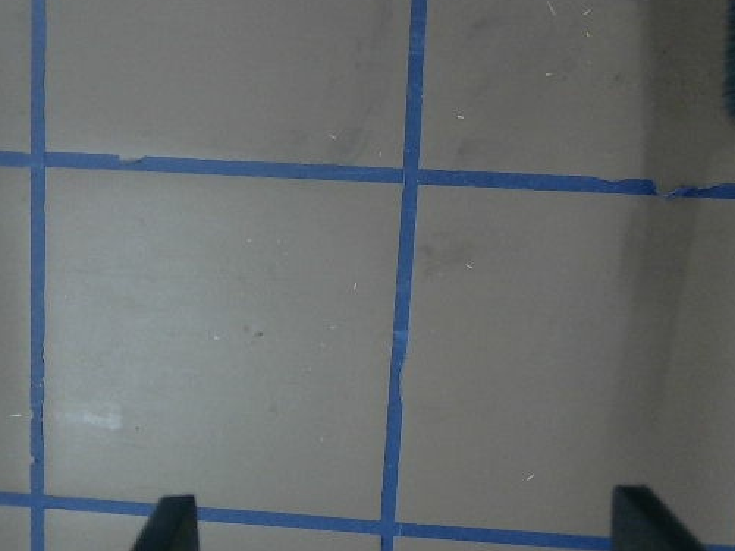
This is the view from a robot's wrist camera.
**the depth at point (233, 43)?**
Depth: 16.7 in.

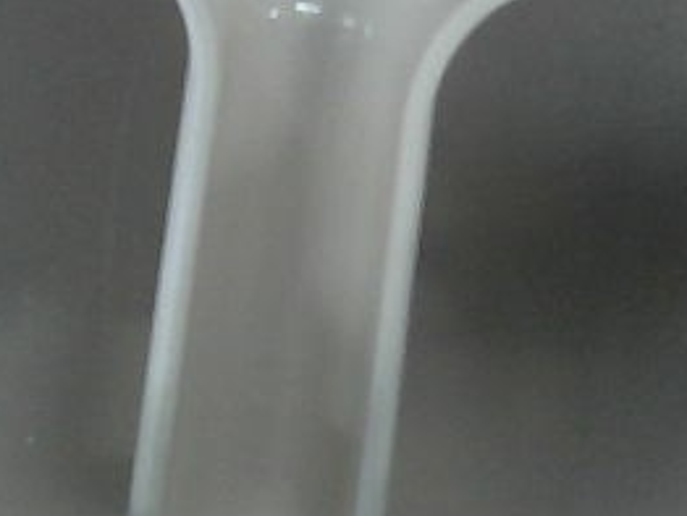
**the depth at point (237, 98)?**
Depth: 6.6 in.

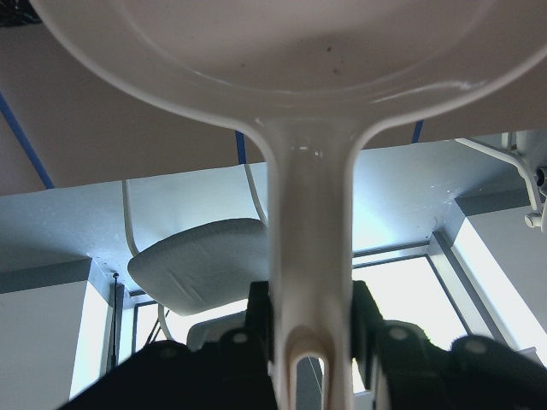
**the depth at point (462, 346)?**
Depth: 4.0 in.

